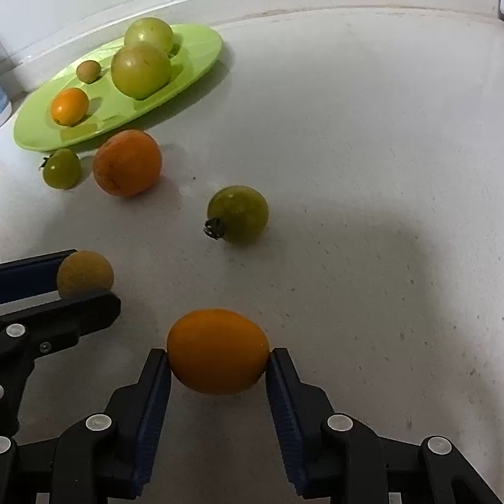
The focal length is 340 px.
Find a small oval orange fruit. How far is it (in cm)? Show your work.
Pixel: (217, 350)
Endpoints: (167, 351), (269, 351)
Size in pixels = 269 − 167 = 102 px
Real size ≈ 3.4 cm
Depth = focal length × real size ÷ size in pixels = 340 × 3.4 ÷ 102 = 11.3 cm
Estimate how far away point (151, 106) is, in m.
0.225
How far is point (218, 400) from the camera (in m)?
0.133
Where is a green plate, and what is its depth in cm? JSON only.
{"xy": [199, 44], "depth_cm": 28.1}
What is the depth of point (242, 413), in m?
0.128
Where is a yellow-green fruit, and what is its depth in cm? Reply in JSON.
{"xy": [81, 272], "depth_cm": 13.6}
